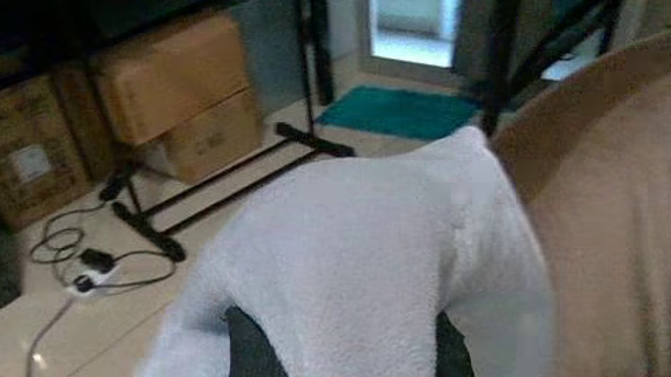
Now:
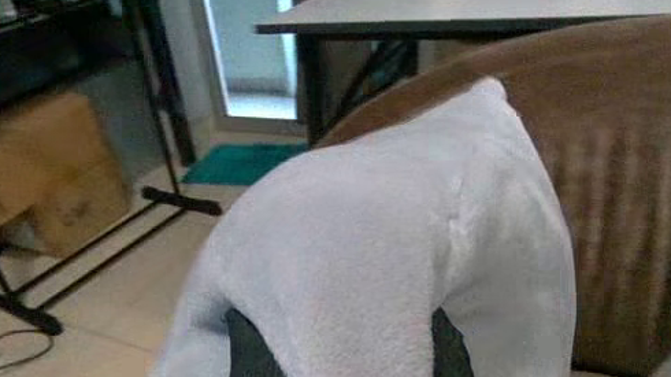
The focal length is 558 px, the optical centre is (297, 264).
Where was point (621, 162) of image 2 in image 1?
out of view
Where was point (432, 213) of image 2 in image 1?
moved
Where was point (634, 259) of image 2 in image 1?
out of view
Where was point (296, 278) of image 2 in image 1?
moved
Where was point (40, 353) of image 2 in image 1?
[162, 276]
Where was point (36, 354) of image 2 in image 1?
[158, 277]
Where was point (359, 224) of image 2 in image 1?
moved
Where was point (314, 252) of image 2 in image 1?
moved
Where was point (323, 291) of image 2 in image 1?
moved
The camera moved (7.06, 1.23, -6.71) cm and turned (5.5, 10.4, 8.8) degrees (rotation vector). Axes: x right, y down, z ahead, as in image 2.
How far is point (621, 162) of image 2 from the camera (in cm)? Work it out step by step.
In image 1: out of view, so can't triangulate
Estimated depth ≈ 56.2 cm
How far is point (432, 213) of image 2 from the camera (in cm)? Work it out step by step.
In image 1: it moved, so can't triangulate
Estimated depth ≈ 8.2 cm
